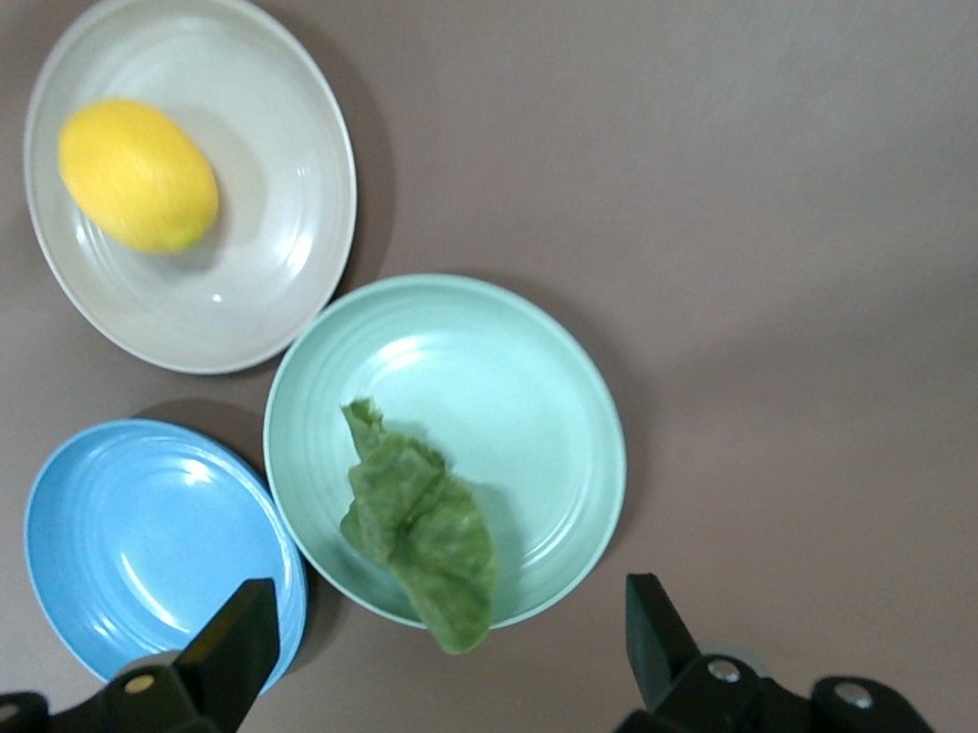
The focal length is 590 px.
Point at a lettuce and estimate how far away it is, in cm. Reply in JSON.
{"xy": [416, 519], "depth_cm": 32.1}
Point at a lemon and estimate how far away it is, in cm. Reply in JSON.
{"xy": [138, 176], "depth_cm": 27.8}
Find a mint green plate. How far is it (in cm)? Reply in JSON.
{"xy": [466, 367], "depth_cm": 31.9}
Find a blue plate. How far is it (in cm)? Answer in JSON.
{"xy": [150, 519], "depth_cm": 38.3}
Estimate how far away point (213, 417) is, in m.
0.36
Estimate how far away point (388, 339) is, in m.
0.32
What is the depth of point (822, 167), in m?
0.27
